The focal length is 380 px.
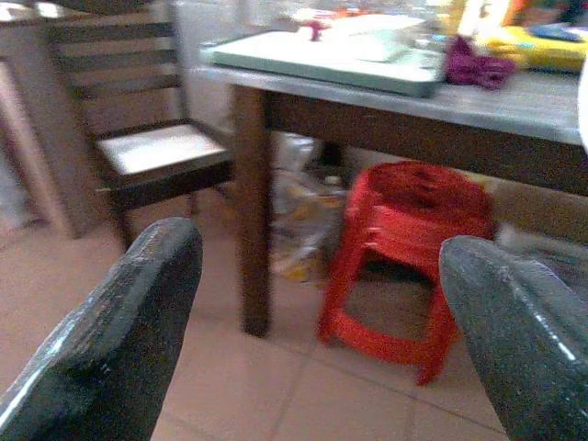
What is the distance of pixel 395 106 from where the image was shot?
20.44 inches

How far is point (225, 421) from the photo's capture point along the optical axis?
34.48 inches

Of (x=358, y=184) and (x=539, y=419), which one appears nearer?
(x=539, y=419)

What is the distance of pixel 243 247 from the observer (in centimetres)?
86.3

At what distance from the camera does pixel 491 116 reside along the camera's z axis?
483mm

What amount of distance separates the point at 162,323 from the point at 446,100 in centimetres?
55.7

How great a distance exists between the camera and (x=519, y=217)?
99.1 centimetres

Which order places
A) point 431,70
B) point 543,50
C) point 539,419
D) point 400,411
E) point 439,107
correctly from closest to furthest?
point 539,419, point 439,107, point 431,70, point 543,50, point 400,411

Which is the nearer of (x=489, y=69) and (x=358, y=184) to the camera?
(x=489, y=69)

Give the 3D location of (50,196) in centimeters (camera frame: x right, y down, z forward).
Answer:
(-83.9, -9.3, 124.4)

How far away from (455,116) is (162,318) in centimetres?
51.0

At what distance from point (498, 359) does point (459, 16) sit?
1079 millimetres

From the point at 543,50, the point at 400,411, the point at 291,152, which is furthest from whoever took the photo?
the point at 291,152

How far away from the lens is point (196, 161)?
981 mm

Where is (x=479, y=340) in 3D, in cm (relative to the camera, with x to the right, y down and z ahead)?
(4.1, 2.6, 8.3)

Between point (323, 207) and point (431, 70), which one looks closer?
point (431, 70)

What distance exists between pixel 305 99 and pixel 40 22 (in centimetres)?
83.2

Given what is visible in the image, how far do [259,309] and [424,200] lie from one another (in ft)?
1.63

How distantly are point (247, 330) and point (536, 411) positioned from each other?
1044 mm

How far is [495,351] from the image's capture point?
0.08 meters

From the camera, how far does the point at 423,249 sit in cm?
78.9

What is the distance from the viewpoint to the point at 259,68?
0.59 m

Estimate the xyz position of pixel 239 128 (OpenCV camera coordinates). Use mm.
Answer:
(-106, -173, 673)
